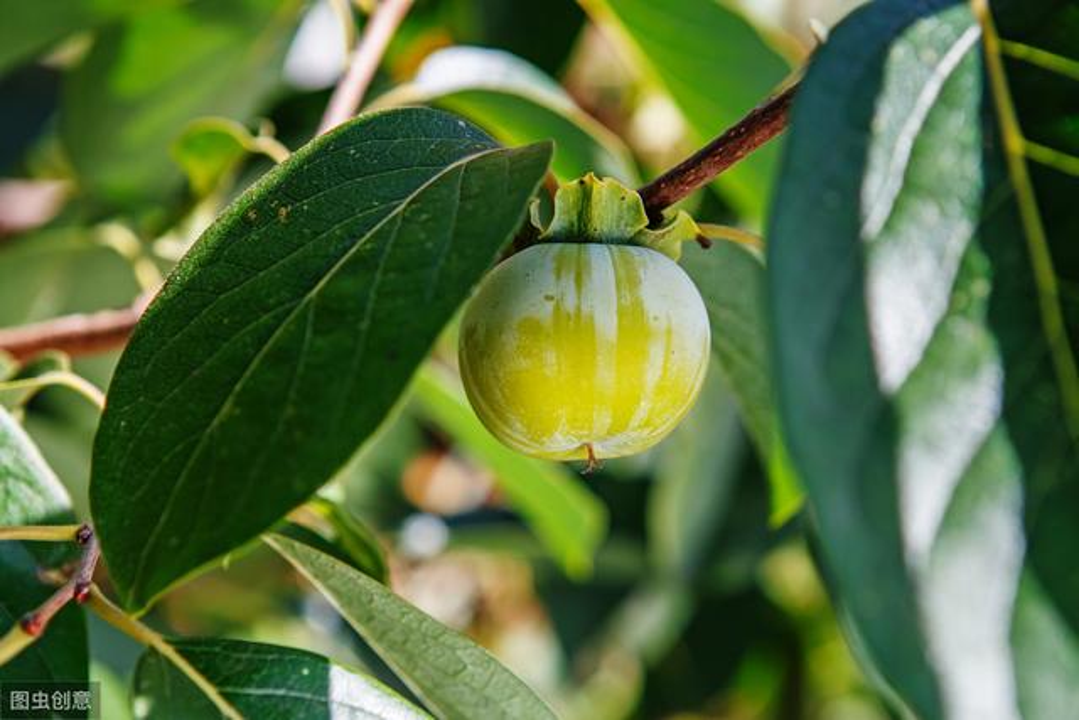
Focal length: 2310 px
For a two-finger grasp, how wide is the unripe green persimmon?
Probably around 4.4 cm.

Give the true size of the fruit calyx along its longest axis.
I'd say 3.0 cm.

